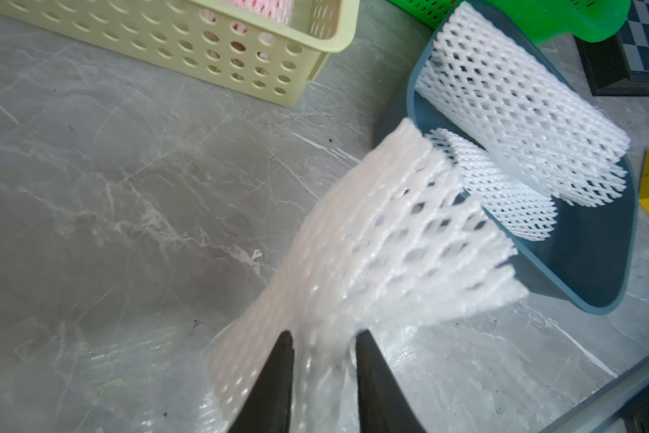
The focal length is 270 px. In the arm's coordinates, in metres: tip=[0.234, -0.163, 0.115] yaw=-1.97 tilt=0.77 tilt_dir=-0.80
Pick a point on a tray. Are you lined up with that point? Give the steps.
Tray: at (592, 254)
Going straight down, the gripper lands at: (326, 344)
Gap right in the image ≈ 0.300 m
Gap up in the image ≈ 0.029 m
Image right, in the arm's axes = (cos(yaw), sin(yaw)) = (cos(-1.97), sin(-1.97)) = (-0.389, -0.921)
Image up, in the arm's axes = (-sin(yaw), cos(yaw)) = (0.921, -0.389)
Move = gap right × image right + gap up × image up = 0.300 × (-0.389, -0.921) + 0.029 × (0.921, -0.389) = (-0.090, -0.288) m
Goal = tip + move = (0.234, -0.163) + (-0.090, -0.288) = (0.144, -0.451) m
Distance to move = √((-0.090)² + (-0.288)²) = 0.302 m
Lined up (within 0.02 m)? 0.302 ≥ 0.02, so no
